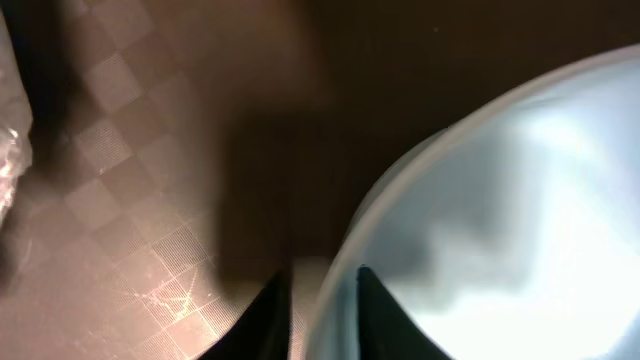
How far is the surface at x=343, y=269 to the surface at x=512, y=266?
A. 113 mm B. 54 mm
B
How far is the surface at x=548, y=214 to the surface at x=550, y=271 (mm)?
19 mm
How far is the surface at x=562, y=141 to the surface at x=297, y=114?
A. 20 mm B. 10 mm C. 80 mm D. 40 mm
C
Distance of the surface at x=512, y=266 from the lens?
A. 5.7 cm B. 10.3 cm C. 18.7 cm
B
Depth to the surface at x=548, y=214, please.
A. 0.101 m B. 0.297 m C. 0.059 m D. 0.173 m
A
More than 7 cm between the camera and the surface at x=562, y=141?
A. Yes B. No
A
